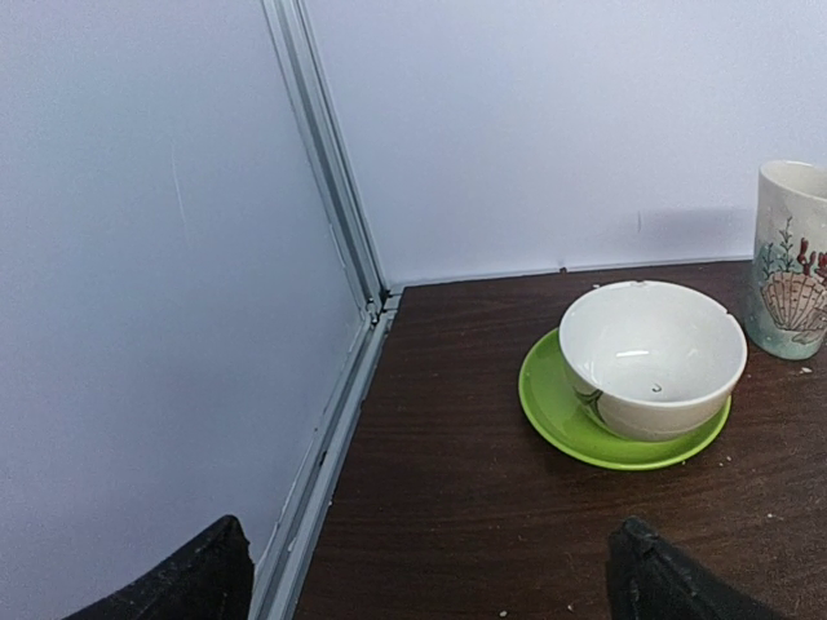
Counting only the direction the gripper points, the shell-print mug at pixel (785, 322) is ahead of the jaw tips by 16.8 centimeters.
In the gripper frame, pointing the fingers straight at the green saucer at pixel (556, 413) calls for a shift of 8.3 centimeters to the right and 8.0 centimeters down.
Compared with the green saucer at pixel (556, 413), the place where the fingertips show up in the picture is lower.
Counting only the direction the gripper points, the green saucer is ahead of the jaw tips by 16.1 centimeters.
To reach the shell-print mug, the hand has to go right.
